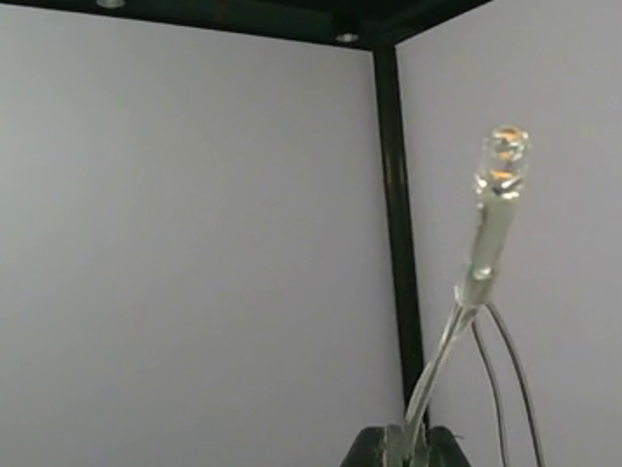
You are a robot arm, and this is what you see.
From the viewpoint of this photo, the surface at (159, 0) is 139.0in away.
Relative to the camera, the surface at (384, 65) sits at a depth of 43.4in.
The Euclidean distance from the surface at (384, 65) to the surface at (579, 281) measures 19.3in.
The distance between the camera and the surface at (290, 323) comes out to 38.6in.
Measured from the camera, the farther of the surface at (579, 281) and the surface at (220, 173) is the surface at (220, 173).
The picture puts the surface at (601, 241) at a depth of 30.8in.
From the lens, the surface at (621, 359) is about 30.1in away.
